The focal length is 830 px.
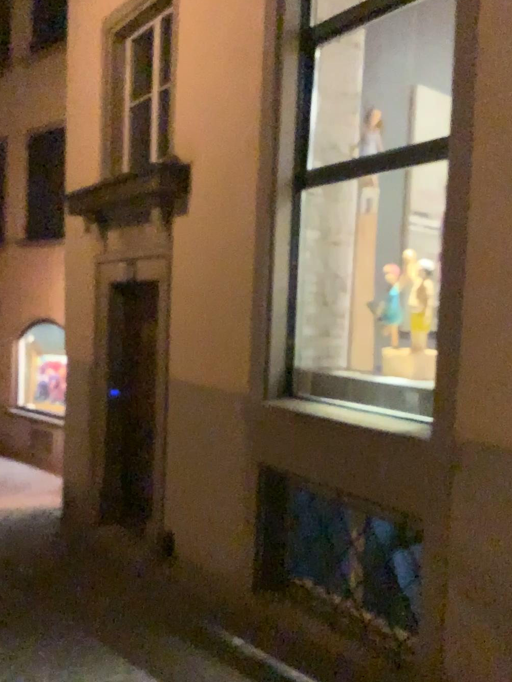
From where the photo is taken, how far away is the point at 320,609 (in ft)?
15.6

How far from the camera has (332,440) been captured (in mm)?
4466

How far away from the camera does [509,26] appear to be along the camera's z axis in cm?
349

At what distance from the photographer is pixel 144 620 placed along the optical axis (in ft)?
16.0

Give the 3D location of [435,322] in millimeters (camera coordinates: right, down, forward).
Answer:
(809, -84, 3770)

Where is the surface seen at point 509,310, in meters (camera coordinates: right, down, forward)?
(1.03, -0.12, 3.44)

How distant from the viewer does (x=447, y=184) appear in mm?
3744

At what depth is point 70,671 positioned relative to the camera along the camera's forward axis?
4161 millimetres

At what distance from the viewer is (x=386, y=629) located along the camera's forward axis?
4244 millimetres

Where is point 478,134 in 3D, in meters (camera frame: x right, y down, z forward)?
(0.95, -0.88, 3.62)

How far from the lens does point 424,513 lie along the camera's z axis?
3.84 metres

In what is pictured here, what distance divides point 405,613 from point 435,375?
1.26 metres

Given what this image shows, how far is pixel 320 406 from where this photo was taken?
4.61 meters
